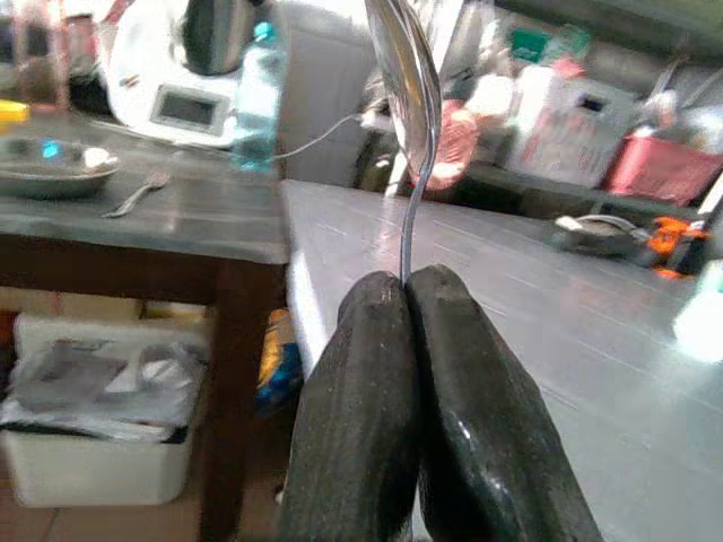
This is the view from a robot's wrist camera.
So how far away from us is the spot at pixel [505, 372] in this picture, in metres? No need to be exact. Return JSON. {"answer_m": 0.06}
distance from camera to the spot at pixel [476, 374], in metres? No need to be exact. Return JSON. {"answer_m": 0.06}
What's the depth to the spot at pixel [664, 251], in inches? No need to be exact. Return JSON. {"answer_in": 31}
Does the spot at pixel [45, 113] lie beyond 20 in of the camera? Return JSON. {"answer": true}
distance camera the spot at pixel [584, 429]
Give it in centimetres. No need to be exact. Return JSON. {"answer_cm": 32}
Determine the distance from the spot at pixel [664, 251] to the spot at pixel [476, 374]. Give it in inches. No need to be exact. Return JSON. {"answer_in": 35}
